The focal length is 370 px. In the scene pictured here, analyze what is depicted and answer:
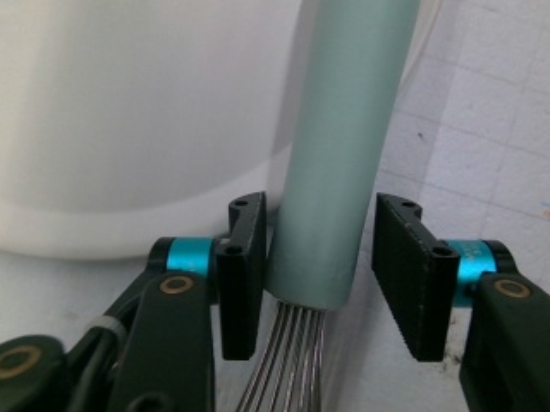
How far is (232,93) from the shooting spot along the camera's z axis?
10.8 centimetres

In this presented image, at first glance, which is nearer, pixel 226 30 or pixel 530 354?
pixel 530 354

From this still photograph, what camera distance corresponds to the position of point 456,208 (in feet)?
0.40

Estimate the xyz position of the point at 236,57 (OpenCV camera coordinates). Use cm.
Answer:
(-1.1, -4.3, 10.8)

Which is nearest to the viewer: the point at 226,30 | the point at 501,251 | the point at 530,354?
the point at 530,354

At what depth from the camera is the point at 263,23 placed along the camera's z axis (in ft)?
0.35

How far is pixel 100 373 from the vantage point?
55mm

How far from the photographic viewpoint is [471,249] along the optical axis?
0.07 meters

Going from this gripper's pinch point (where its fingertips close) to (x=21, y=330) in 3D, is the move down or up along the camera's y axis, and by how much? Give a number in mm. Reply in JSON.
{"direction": "down", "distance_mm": 33}

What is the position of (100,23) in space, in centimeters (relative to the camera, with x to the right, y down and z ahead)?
(-4.9, -5.2, 10.7)

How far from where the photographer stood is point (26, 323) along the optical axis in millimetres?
121

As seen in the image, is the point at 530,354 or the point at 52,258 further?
the point at 52,258

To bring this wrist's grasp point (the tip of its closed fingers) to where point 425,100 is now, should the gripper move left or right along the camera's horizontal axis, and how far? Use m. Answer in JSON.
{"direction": "right", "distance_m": 0.036}

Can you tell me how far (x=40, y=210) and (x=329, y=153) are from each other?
0.284 ft

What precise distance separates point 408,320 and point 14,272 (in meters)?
0.12

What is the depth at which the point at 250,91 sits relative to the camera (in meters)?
0.11

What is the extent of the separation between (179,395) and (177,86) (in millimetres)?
88

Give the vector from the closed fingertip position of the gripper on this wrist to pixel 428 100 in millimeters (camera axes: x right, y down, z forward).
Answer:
(37, -42, 5)

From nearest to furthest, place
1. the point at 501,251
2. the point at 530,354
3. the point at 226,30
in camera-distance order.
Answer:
1. the point at 530,354
2. the point at 501,251
3. the point at 226,30

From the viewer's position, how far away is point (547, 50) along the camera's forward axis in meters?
0.12

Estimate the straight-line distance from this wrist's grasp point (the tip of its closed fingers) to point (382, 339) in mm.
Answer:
45

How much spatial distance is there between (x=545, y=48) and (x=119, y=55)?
0.438 feet

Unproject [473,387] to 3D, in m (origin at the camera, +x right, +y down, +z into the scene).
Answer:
(0.035, 0.032, 0.065)

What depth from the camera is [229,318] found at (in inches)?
2.79

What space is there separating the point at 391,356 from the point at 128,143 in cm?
10.7

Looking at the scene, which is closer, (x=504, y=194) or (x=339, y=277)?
(x=339, y=277)

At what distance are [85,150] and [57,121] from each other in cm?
1.1
